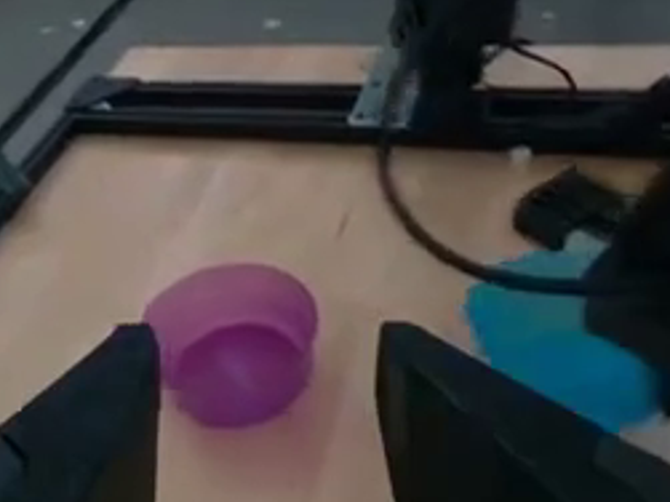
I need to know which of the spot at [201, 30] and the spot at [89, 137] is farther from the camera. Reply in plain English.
I'd go with the spot at [201, 30].

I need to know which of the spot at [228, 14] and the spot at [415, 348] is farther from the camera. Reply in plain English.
I'd go with the spot at [228, 14].

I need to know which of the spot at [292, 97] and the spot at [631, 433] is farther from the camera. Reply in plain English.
I'd go with the spot at [292, 97].

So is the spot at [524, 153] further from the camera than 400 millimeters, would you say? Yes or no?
Yes.

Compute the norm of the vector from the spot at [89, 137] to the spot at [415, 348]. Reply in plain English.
Just about 798 millimeters.

